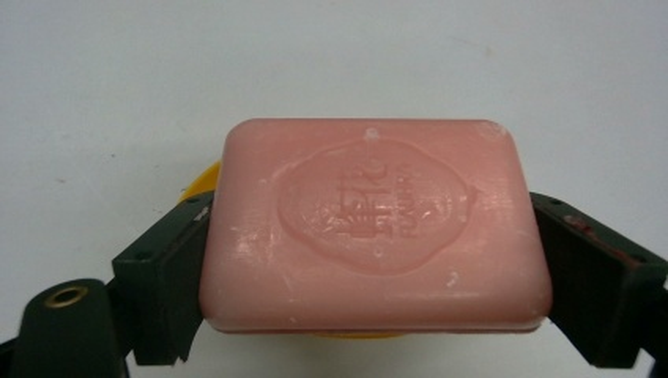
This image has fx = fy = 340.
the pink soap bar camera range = 3 inches.
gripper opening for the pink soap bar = 2 inches.
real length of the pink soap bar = 3 inches.
